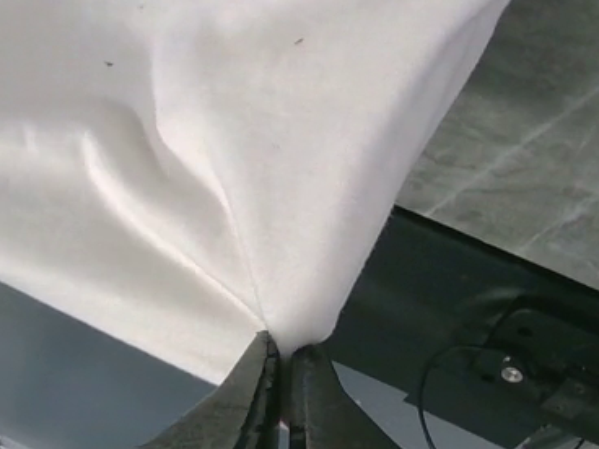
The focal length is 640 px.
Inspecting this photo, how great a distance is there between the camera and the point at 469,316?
0.299 metres

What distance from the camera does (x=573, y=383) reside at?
29.3 centimetres

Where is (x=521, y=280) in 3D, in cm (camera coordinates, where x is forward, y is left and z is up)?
(27.5, -9.7, -2.4)

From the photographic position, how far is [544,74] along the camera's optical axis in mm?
216

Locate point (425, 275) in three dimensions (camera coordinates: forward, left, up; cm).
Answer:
(29.4, -5.8, -2.4)

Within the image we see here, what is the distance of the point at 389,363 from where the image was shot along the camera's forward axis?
343 mm

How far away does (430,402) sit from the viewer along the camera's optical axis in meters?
0.351

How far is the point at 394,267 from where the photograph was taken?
297mm

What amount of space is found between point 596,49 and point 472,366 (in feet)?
0.556

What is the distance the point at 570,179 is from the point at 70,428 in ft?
1.700

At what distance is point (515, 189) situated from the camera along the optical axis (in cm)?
24.8

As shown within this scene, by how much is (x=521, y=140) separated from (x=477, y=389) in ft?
0.493

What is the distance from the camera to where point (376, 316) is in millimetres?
323

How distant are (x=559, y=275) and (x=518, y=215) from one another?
0.036 metres

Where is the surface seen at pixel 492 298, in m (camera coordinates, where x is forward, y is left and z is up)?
(0.287, -0.088, -0.034)

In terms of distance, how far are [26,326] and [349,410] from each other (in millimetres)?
450

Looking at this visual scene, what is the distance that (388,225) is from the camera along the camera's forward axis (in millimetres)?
283

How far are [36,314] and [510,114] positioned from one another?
14.61 inches
